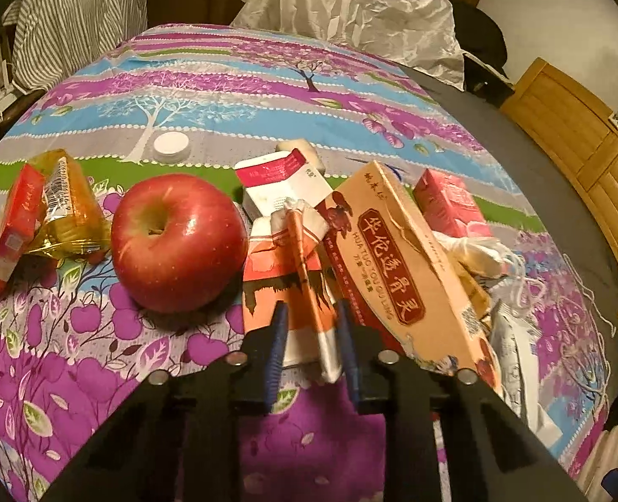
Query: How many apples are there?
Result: Just one.
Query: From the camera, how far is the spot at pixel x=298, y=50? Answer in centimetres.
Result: 56.1cm
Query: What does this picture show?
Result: A black two-fingered gripper reaches toward a group of items, including boxes, wrappers and a piece of fruit, on a colourful patterned cloth.
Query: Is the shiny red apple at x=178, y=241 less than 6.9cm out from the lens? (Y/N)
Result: N
